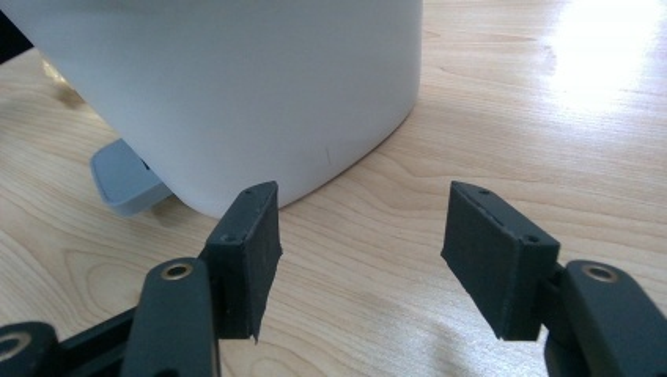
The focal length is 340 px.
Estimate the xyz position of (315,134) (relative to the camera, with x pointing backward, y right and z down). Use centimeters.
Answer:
(-16.8, -0.9, -2.6)

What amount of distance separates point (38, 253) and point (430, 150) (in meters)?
0.246

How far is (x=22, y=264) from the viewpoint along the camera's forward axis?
0.672 ft

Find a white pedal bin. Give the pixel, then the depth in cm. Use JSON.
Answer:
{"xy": [236, 87], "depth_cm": 13.3}

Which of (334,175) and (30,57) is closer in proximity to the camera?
(334,175)

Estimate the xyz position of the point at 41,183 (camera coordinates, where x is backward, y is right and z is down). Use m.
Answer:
(-0.259, -0.223, -0.004)

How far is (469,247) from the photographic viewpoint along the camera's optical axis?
0.088m

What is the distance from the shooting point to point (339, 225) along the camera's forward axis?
17.8 cm

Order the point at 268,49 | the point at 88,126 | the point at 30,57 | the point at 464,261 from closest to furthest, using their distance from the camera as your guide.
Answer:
the point at 464,261 → the point at 268,49 → the point at 88,126 → the point at 30,57

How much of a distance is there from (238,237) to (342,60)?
4.33 inches

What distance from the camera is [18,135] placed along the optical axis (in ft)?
1.049

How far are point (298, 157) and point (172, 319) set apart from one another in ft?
0.401

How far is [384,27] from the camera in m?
0.164

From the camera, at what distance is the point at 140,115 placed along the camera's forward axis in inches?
5.24

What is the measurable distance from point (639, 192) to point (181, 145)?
0.207 meters

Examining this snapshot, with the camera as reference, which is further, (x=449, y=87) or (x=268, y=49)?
(x=449, y=87)

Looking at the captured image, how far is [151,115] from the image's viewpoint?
13.2 centimetres

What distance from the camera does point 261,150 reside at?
158mm
